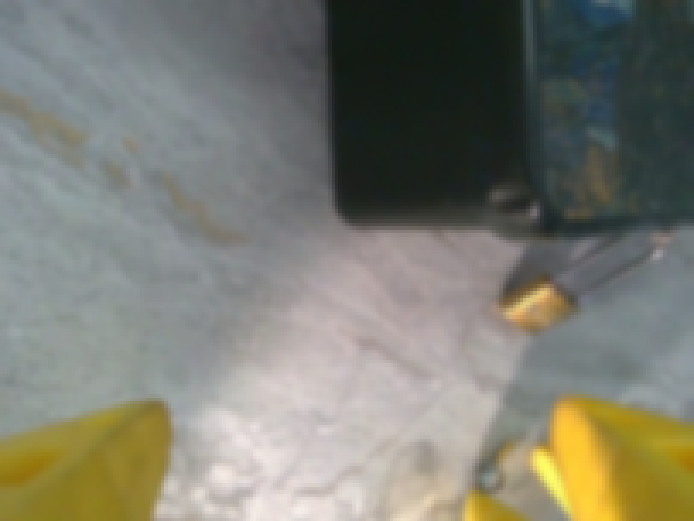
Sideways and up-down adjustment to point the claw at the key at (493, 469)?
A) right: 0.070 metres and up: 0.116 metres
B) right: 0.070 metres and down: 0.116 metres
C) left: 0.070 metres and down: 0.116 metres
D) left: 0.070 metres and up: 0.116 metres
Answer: B)
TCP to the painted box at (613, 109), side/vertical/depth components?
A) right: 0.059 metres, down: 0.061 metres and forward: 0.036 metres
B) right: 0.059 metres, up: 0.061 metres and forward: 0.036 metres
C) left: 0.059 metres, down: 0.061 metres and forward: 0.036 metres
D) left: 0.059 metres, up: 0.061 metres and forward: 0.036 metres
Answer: B)
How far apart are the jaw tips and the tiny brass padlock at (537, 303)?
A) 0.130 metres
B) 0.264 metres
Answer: A)
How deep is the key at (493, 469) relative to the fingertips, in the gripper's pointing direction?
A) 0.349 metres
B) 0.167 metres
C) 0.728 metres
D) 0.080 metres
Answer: D)
